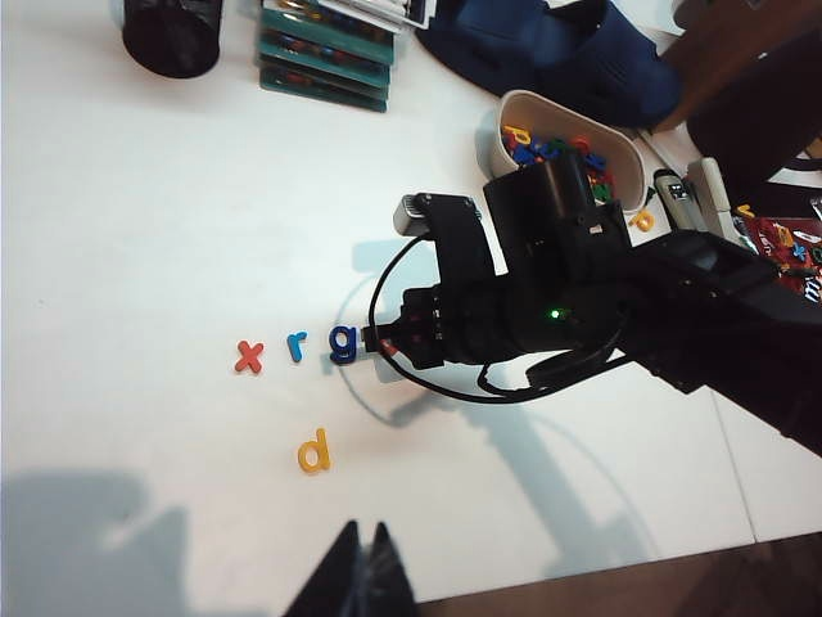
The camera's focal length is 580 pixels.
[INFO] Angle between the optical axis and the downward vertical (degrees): 31 degrees
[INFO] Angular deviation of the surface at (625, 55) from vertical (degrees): 62 degrees
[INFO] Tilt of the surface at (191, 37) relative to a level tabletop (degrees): 68 degrees
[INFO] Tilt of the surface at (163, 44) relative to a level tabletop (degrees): 62 degrees
